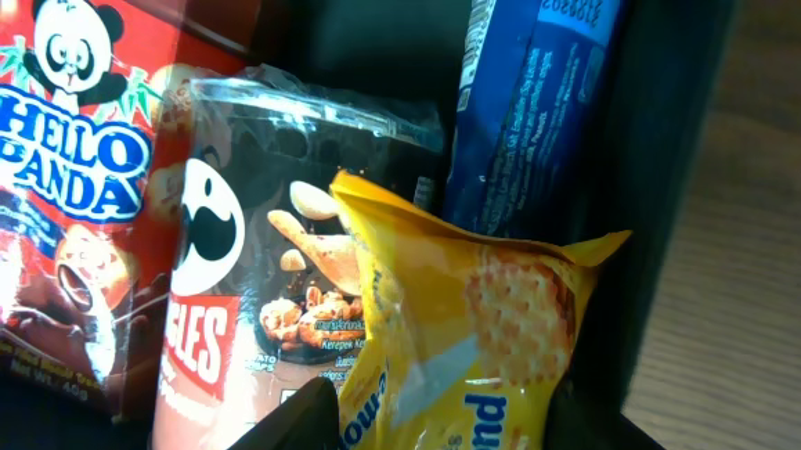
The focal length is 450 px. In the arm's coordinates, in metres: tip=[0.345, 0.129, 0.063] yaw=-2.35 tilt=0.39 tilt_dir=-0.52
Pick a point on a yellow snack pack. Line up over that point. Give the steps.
Yellow snack pack: pixel (475, 298)
Spot straight below the gripper: (437, 412)
Gap right in the picture ≈ 0.008 m
Gap up in the picture ≈ 0.026 m
Picture right, in the arm's axes = (cos(yaw), sin(yaw)) = (cos(-2.35), sin(-2.35)) = (-0.703, -0.711)
Picture up, in the arm's axes = (-sin(yaw), cos(yaw)) = (0.711, -0.703)
Move = gap right * picture right + gap up * picture up = 0.008 * (-0.703, -0.711) + 0.026 * (0.711, -0.703) = (0.013, -0.024) m
Target = tip + move = (0.345, 0.129) + (0.013, -0.024) = (0.358, 0.105) m
Length of the move = sqrt(0.013^2 + (-0.024)^2) = 0.027 m
Lined up before the move (within 0.02 m)? 0.027 >= 0.02, so no
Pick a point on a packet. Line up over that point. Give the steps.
Packet: pixel (536, 47)
Spot straight below the gripper: (437, 412)
Gap right in the picture ≈ 0.022 m
Gap up in the picture ≈ 0.085 m
Picture right, in the arm's axes = (cos(yaw), sin(yaw)) = (cos(-2.35), sin(-2.35)) = (-0.703, -0.711)
Picture up, in the arm's axes = (-sin(yaw), cos(yaw)) = (0.711, -0.703)
Move = gap right * picture right + gap up * picture up = 0.022 * (-0.703, -0.711) + 0.085 * (0.711, -0.703) = (0.045, -0.075) m
Target = tip + move = (0.345, 0.129) + (0.045, -0.075) = (0.390, 0.054) m
Length of the move = sqrt(0.045^2 + (-0.075)^2) = 0.087 m
Lined up before the move (within 0.02 m)? 0.087 >= 0.02, so no
